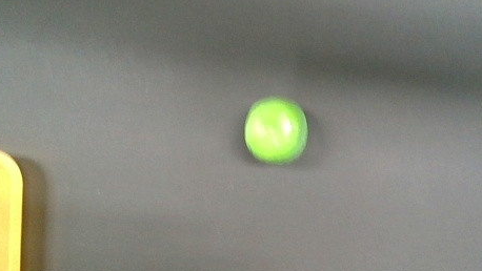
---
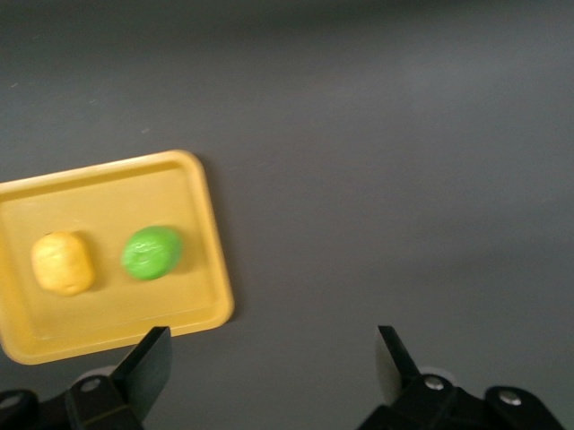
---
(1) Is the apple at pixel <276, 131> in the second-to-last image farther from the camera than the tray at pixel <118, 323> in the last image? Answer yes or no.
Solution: no
